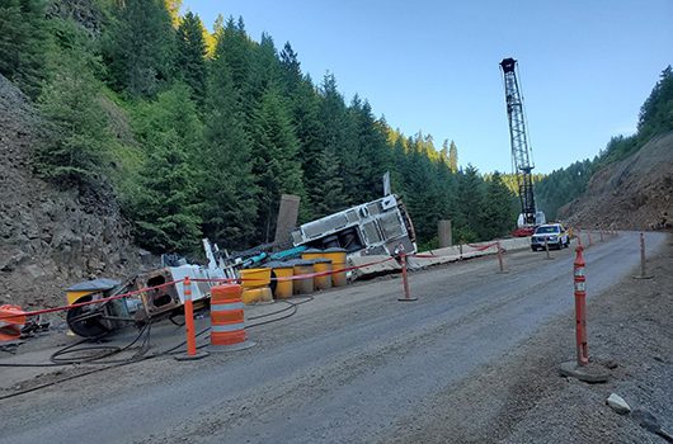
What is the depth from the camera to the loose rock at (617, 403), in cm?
459.8
